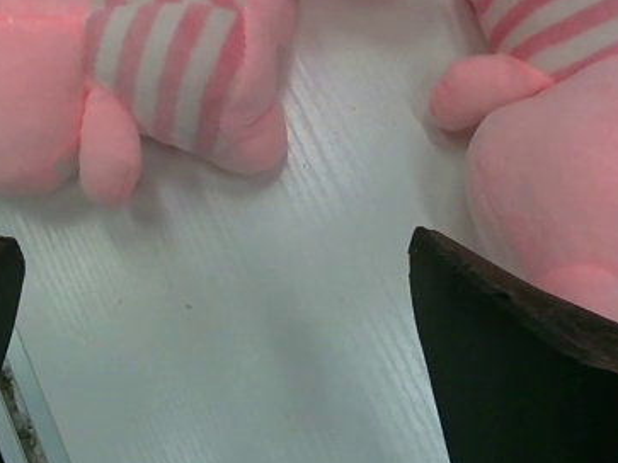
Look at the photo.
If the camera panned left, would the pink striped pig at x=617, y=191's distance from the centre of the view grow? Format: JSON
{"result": "yes"}

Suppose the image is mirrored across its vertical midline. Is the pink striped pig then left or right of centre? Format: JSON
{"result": "left"}

